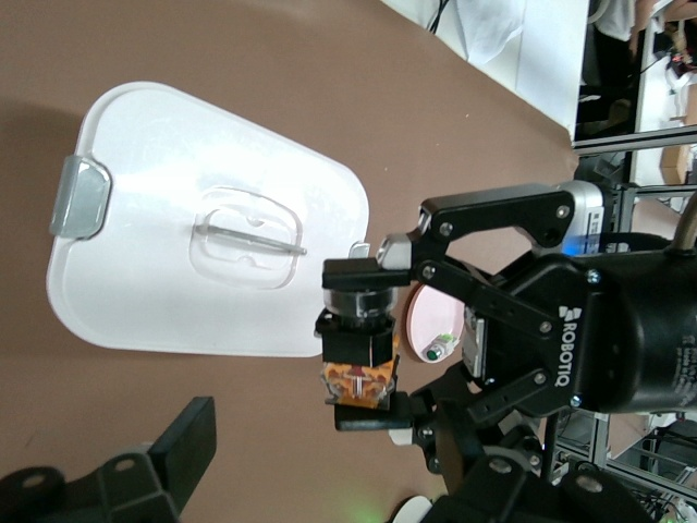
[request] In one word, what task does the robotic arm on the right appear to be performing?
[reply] Grasping
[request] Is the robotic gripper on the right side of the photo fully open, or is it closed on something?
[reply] Closed on an object
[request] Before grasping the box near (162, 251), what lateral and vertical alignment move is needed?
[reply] 6.3 in to the left, 2.2 in up
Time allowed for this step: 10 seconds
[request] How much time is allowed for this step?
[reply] 10 seconds
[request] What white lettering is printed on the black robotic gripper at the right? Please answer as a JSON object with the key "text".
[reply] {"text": "ROBOTIQ"}
